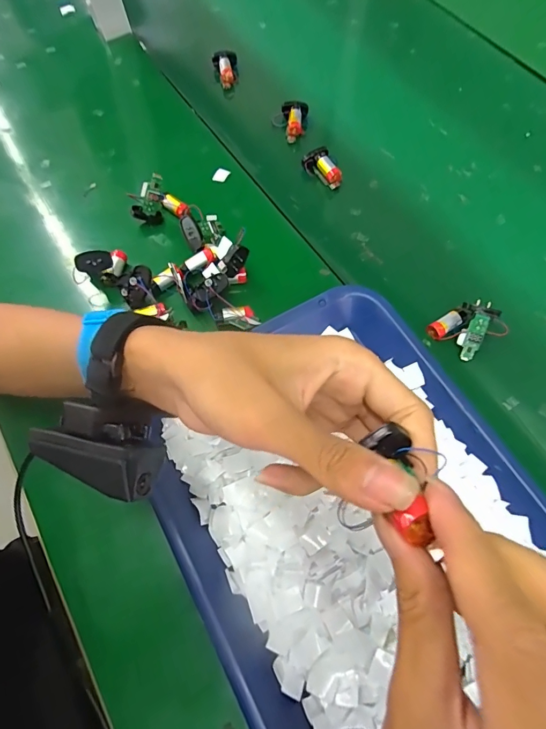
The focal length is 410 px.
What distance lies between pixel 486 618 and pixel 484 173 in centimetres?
50.0

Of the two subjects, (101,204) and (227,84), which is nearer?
(101,204)

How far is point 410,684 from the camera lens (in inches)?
5.10

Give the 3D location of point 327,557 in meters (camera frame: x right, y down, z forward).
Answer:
(0.040, 0.140, 0.298)

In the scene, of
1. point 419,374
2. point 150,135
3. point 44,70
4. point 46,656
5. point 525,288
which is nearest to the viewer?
point 46,656

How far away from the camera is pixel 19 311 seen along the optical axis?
28.8cm

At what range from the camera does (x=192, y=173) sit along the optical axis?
0.479 metres

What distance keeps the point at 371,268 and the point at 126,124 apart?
1.192 ft

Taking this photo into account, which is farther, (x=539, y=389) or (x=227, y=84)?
(x=227, y=84)

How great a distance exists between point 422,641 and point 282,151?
51.8cm

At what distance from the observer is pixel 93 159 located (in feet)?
1.628

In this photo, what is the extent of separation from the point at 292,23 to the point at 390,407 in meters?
0.645

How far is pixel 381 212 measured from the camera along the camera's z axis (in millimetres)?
458

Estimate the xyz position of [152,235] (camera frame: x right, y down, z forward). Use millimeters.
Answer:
(-137, -147, 468)

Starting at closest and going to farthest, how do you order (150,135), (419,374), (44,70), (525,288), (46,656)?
(46,656) < (419,374) < (525,288) < (150,135) < (44,70)

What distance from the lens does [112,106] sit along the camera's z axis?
535 mm

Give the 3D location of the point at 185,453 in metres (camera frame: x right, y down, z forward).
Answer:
(-0.071, 0.072, 0.331)

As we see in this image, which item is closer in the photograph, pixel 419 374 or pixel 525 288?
pixel 419 374

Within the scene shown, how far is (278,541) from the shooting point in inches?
12.02

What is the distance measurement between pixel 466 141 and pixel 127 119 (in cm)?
42.2

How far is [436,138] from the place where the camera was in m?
0.503

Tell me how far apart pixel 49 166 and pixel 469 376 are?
0.518 metres

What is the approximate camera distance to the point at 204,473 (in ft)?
1.061
